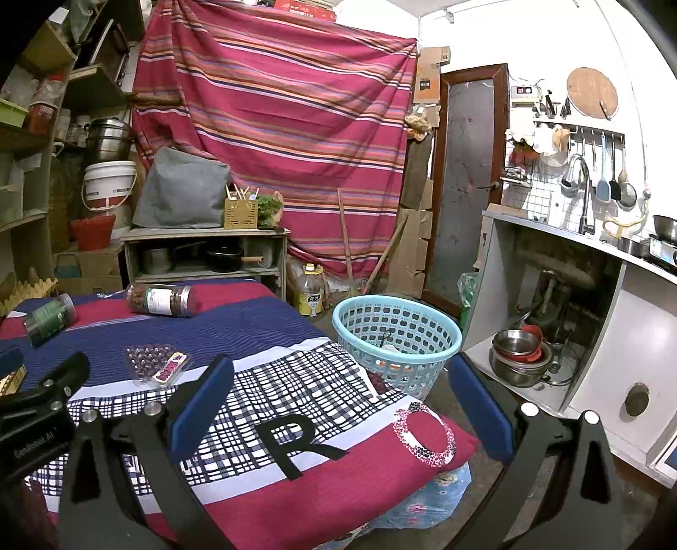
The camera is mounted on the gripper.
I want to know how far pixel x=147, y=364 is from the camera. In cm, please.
27

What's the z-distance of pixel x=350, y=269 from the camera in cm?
180

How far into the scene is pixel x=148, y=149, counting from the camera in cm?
101

